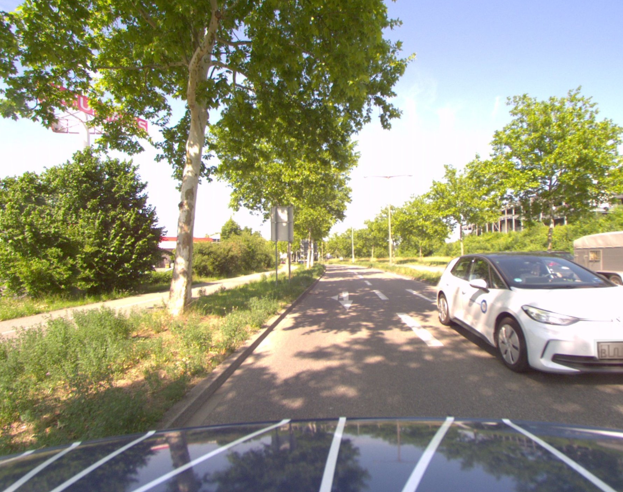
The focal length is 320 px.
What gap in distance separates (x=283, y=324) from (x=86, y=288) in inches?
374

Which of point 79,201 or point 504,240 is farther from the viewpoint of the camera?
point 504,240

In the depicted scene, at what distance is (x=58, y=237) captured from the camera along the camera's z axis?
1358cm

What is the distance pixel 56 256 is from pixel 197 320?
8393mm

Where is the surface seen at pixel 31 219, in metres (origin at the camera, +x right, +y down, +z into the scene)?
(-10.35, -0.97, 13.14)

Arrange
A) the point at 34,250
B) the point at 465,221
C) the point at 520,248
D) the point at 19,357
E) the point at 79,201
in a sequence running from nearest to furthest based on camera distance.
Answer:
the point at 19,357
the point at 34,250
the point at 79,201
the point at 465,221
the point at 520,248

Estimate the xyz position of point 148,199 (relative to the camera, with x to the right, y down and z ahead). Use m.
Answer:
(-8.43, -2.39, 17.88)

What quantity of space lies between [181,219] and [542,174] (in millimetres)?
21341

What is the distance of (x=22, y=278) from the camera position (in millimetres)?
11978

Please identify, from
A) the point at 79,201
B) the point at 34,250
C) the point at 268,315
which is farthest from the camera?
the point at 79,201

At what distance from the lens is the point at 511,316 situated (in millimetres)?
4079

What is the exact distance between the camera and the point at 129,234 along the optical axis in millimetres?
15491

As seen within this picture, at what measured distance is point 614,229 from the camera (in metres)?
29.4

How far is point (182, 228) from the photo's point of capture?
7.42 m

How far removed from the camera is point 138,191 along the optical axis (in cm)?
1684

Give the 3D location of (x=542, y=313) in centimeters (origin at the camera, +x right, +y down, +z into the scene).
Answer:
(311, 91, 394)

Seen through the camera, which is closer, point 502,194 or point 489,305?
point 489,305

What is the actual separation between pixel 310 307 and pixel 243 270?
26398 millimetres

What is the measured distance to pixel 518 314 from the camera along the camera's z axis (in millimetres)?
3989

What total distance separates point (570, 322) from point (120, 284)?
55.3ft

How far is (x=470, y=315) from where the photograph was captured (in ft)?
16.1

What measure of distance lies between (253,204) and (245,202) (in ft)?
3.44
